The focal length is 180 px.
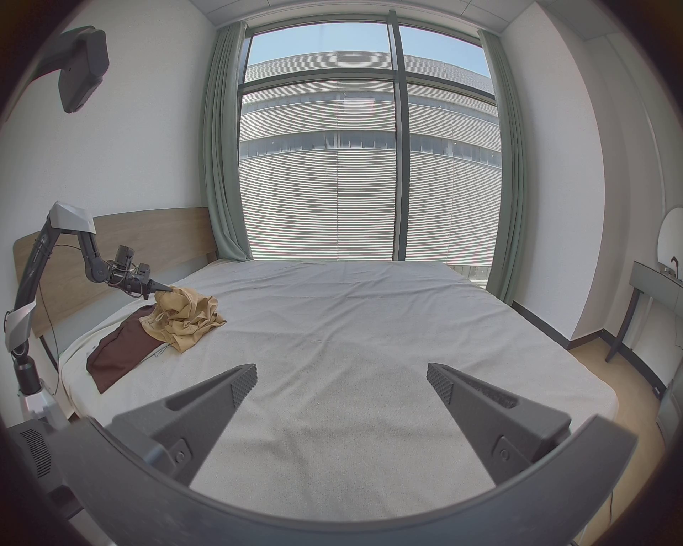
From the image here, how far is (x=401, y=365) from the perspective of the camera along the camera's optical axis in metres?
0.42

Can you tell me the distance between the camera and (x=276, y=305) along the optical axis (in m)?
0.74

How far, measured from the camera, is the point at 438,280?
102.7 cm

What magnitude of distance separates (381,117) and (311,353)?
1.78m

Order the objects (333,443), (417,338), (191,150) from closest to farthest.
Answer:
1. (333,443)
2. (417,338)
3. (191,150)

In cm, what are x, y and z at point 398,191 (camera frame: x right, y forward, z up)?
(45.7, 137.6, 65.8)

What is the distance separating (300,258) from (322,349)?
119.5cm

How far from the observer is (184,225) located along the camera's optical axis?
3.578 feet

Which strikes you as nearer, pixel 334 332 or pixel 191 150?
pixel 334 332

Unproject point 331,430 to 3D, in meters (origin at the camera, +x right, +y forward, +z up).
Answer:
(-0.018, 0.273, -0.288)

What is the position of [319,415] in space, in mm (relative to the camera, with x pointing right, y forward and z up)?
(-43, 305, -278)

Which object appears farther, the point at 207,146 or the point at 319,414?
the point at 207,146

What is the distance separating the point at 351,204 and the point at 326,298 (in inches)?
37.98

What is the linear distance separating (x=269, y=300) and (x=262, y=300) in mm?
34

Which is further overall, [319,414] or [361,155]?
[361,155]

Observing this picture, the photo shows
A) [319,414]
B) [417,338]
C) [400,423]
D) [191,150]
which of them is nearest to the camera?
[400,423]

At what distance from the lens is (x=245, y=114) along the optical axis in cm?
120.5

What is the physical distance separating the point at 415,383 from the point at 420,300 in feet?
1.55

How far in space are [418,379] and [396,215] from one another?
4.439 feet

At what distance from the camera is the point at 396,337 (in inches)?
21.22

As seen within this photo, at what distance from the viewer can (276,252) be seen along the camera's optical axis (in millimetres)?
1569

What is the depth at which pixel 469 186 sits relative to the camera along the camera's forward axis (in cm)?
127.9

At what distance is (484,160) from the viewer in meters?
1.20
